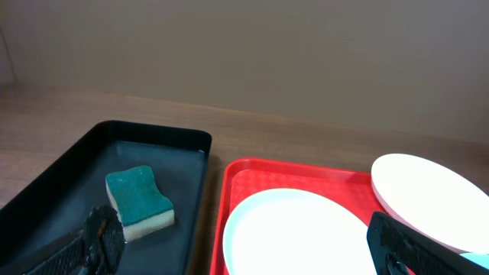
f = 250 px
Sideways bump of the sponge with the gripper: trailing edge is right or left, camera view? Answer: right
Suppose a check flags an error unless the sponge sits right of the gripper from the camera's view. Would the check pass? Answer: no
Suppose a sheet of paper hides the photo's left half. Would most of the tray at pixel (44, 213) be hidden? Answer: yes
